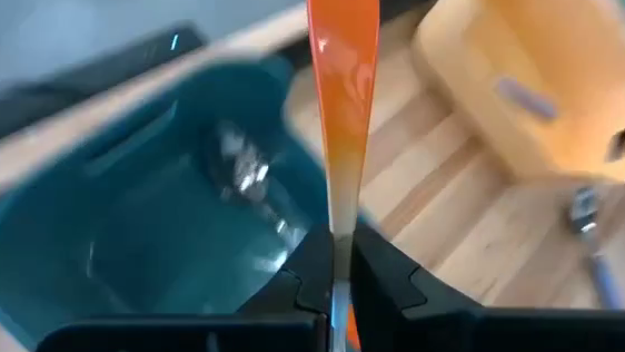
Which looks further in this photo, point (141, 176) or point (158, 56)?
point (158, 56)

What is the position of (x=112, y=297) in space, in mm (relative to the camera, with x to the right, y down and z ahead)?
(-103, 63, 183)

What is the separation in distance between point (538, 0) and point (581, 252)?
0.787ft

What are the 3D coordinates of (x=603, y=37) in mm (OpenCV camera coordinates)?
(259, -123, 323)

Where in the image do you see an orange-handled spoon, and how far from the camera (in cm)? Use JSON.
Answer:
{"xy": [344, 107], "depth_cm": 9.7}

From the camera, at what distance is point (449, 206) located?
0.953 ft

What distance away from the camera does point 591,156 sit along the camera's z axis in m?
0.312

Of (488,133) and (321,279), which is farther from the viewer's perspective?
(488,133)

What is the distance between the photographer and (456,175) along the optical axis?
0.299 metres

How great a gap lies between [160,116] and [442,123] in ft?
0.749

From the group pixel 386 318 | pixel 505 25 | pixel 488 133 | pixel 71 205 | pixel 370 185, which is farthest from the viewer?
pixel 505 25

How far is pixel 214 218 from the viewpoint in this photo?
212 millimetres

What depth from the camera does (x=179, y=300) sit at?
19.7 centimetres

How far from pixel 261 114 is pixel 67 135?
0.337ft

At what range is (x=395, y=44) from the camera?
0.297 m

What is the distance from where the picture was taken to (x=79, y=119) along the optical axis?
19.0 cm

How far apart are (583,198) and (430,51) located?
218mm

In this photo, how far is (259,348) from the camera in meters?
0.035
